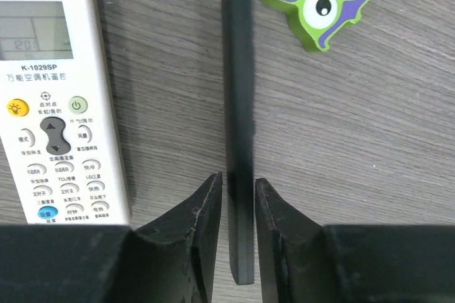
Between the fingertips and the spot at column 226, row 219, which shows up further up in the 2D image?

the fingertips

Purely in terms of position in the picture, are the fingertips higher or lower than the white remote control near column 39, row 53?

lower

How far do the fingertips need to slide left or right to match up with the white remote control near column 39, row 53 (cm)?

left by 8.5 cm

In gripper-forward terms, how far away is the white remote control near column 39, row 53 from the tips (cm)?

about 2.4 cm

